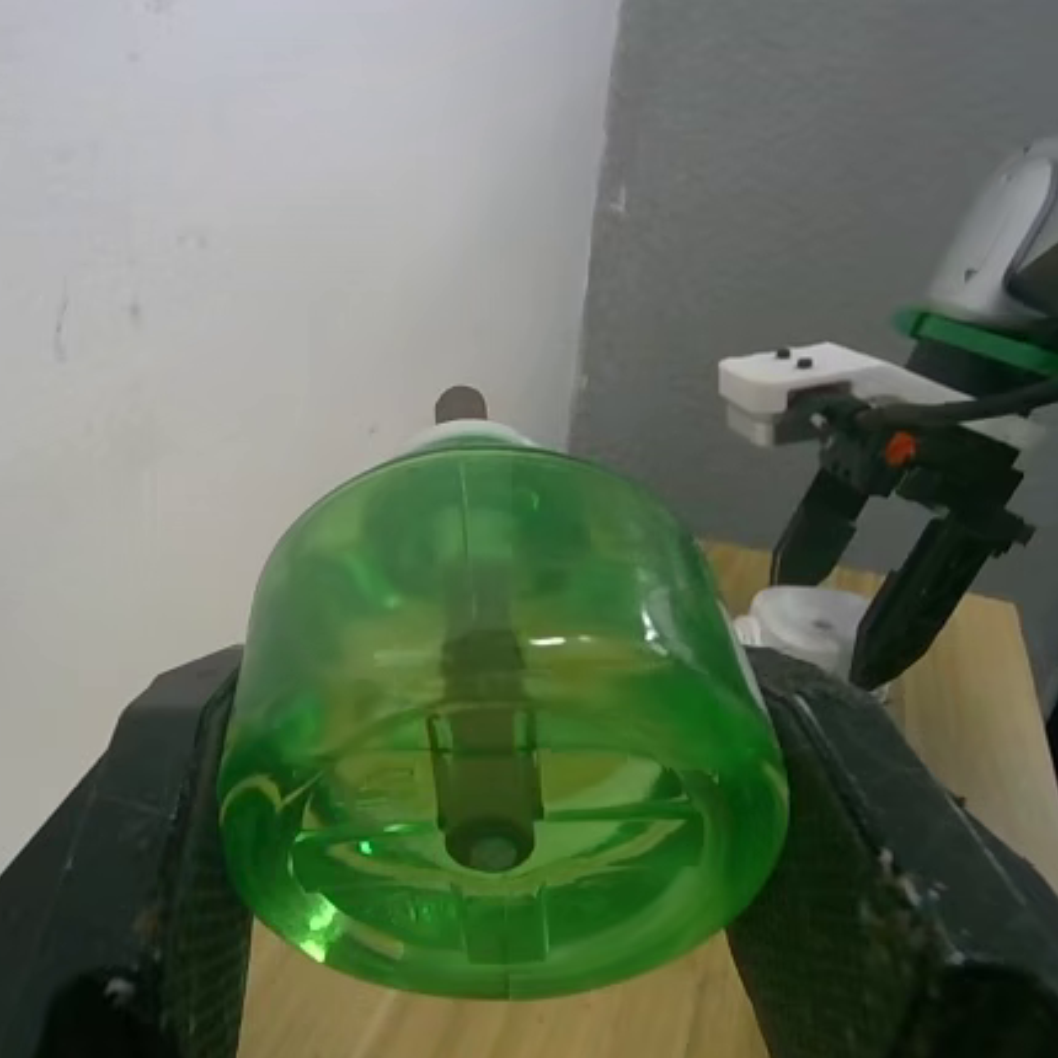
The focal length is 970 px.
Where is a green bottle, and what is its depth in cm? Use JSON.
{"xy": [505, 786], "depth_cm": 7.0}
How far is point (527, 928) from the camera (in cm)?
7.7
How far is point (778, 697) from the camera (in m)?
0.078
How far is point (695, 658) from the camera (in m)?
0.067
